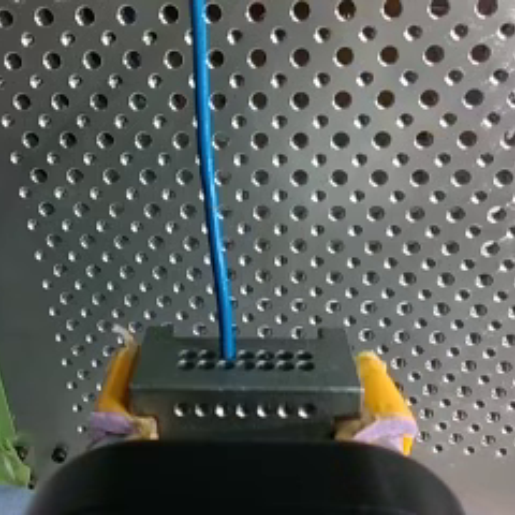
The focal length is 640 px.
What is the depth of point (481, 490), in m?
0.439
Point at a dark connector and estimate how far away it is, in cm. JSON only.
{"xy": [241, 372], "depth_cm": 11.7}
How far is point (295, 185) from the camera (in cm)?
33.5
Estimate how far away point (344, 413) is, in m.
0.114
